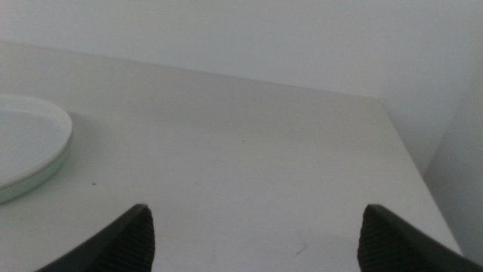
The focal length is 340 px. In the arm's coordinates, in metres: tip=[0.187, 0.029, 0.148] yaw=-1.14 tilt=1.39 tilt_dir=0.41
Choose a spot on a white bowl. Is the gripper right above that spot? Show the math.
White bowl: pixel (18, 132)
Going straight down, the gripper lands: below the image
Offset right in the image ≈ -0.243 m
Offset up in the image ≈ 0.247 m
Image right, in the arm's axes = (cos(yaw), sin(yaw)) = (cos(-1.14), sin(-1.14)) = (0.418, -0.909)
Image up, in the arm's axes = (-sin(yaw), cos(yaw)) = (0.909, 0.418)
Move = offset right × image right + offset up × image up = -0.243 × (0.418, -0.909) + 0.247 × (0.909, 0.418) = (0.123, 0.324) m
New position = tip + move = (0.187, 0.029) + (0.123, 0.324) = (0.310, 0.353) m
Distance to move = √(0.123² + 0.324²) = 0.347 m
Lined up (within 0.02 m)? 0.347 ≥ 0.02, so no
